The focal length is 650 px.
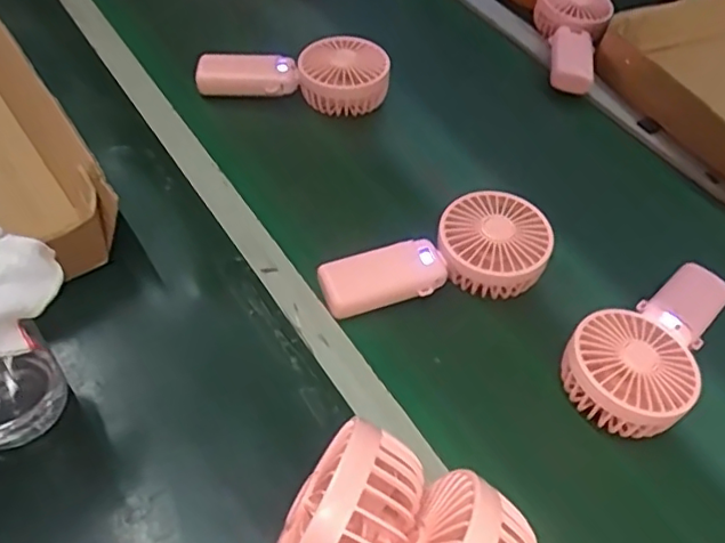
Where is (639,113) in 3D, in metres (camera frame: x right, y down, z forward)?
(0.295, -0.168, 0.686)

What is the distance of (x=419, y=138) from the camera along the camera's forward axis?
0.791 metres

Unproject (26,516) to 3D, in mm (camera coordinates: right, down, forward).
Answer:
(-188, 137, 374)

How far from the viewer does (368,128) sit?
2.524 ft

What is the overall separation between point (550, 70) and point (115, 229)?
48.5 centimetres

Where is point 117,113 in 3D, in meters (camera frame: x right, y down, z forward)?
(-0.224, -0.145, 0.606)

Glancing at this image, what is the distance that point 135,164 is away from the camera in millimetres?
537

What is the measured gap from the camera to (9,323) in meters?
0.314

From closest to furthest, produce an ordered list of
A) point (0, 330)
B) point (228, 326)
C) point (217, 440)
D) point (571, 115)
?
point (0, 330), point (217, 440), point (228, 326), point (571, 115)

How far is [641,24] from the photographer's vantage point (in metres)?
0.738

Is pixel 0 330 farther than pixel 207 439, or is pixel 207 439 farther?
pixel 207 439

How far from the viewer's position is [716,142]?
0.619m

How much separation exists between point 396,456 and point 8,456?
246 mm

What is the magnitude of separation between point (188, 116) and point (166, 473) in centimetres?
42.0

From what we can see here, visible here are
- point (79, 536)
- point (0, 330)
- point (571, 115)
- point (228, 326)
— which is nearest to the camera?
point (0, 330)

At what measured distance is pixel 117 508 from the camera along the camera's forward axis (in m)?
0.384

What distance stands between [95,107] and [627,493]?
1.850ft

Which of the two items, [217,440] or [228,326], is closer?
[217,440]

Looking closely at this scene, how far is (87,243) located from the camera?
465 mm

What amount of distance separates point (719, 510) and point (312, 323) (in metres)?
0.316

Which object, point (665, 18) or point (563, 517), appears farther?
point (665, 18)

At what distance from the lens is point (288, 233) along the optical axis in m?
0.921

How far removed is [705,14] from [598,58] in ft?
0.658
